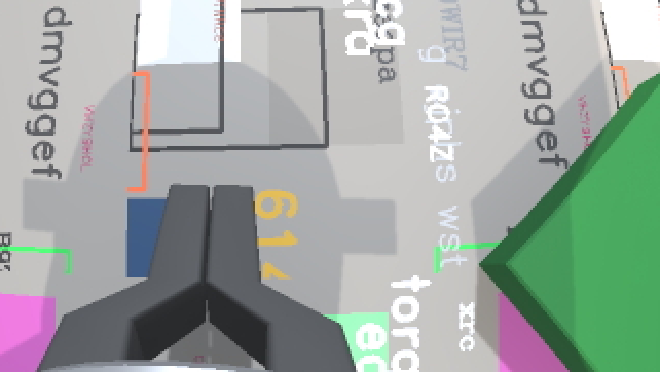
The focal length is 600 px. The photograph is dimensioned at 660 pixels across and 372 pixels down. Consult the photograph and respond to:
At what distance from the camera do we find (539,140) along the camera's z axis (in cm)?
17.6

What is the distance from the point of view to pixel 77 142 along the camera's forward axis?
16.6 cm

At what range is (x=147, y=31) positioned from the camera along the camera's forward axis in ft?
0.564

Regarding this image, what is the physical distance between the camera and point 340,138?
0.172 meters

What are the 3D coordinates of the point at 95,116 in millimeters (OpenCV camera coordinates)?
(-70, -20, 168)

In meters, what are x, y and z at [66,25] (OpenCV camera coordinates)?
(-0.083, -0.050, 0.171)

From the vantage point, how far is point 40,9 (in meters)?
0.171

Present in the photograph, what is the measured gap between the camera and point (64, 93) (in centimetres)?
16.8

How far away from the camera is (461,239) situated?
0.558 ft

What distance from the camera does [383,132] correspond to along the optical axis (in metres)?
0.173
